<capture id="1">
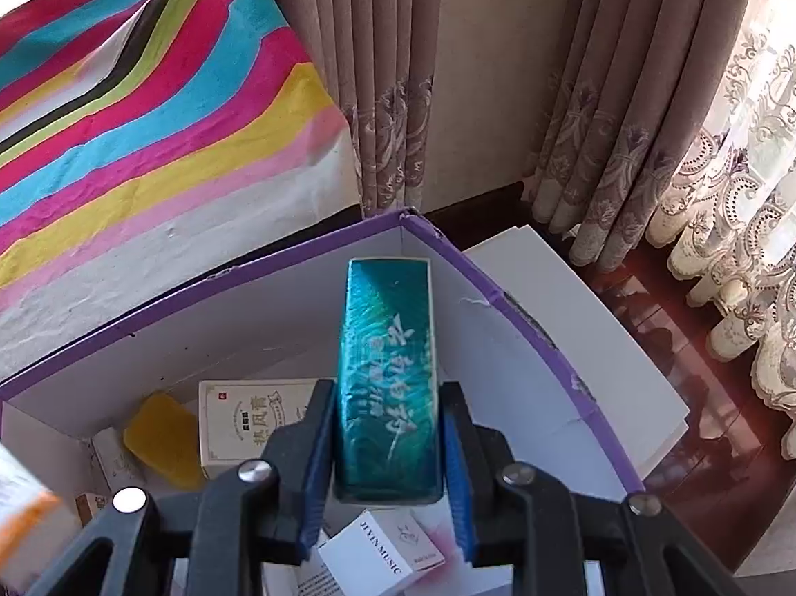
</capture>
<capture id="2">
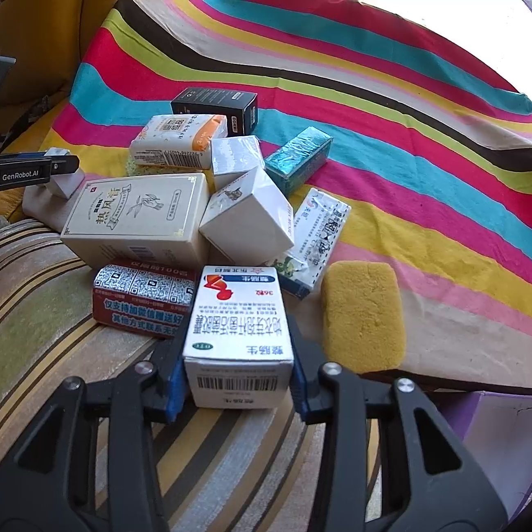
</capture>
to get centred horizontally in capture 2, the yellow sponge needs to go left.
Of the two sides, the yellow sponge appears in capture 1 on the left.
